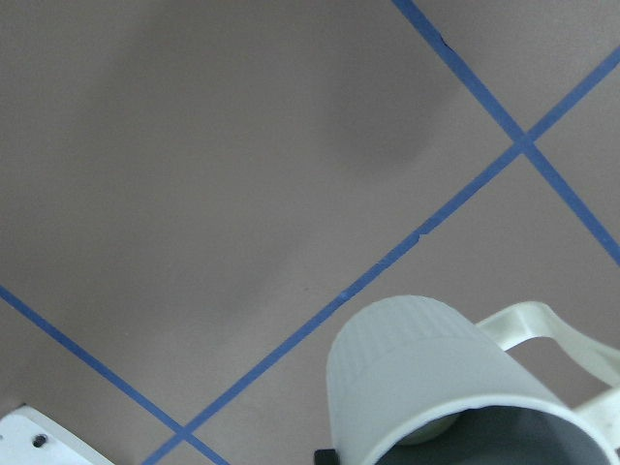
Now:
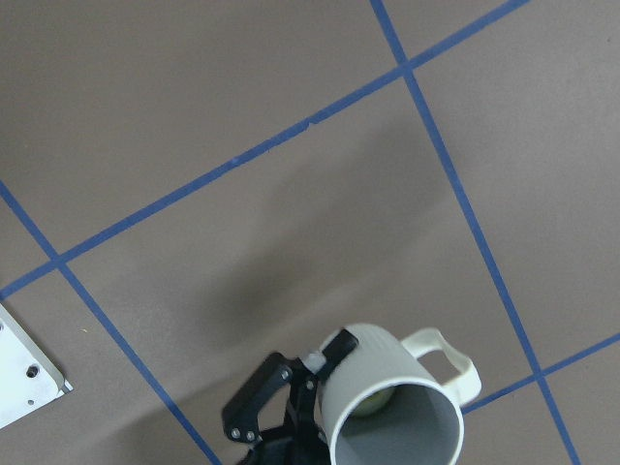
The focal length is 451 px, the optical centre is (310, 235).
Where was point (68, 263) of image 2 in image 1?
[194, 433]
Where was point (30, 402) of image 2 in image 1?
out of view
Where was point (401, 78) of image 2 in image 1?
[521, 156]
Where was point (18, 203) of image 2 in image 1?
[132, 387]
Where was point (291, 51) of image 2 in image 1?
[381, 164]
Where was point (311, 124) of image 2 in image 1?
[422, 236]
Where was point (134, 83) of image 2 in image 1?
[217, 244]
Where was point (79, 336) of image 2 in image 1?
out of view
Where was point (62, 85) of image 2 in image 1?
[146, 265]
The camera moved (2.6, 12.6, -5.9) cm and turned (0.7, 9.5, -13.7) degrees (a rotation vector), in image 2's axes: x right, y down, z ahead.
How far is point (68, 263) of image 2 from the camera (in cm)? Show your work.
Match in image 1: (194, 433)
Lens distortion: small
With the camera's turn undone = (194, 433) rotated by (-0.7, -9.5, 13.7) degrees = (61, 408)
Parallax in y = 408 - 263 = 145 px
Pixels from centre = 408 - 235 = 173 px
Depth = (focal length * move down - pixels from centre * move ahead) / parallax = (451 * 12.6 - 173 * (-5.9)) / 145 = (5682.6 - (-1020.7)) / 145 = 6703.3 / 145 = 46.2 cm
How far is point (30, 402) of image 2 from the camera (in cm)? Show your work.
Match in image 1: out of view, so can't triangulate
Depth: about 49.5 cm
